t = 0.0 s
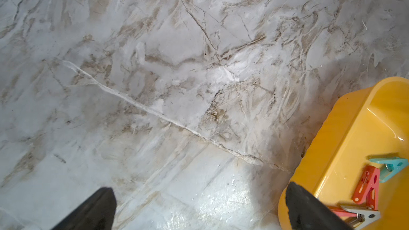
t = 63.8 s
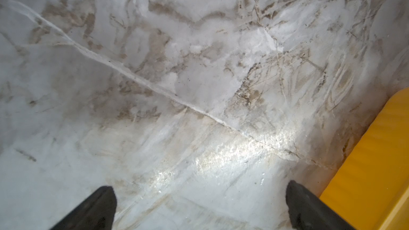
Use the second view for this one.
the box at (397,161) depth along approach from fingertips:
6.0 cm
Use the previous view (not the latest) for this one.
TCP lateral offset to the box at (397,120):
Right: 29.5 cm
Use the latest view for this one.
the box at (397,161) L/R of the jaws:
Right
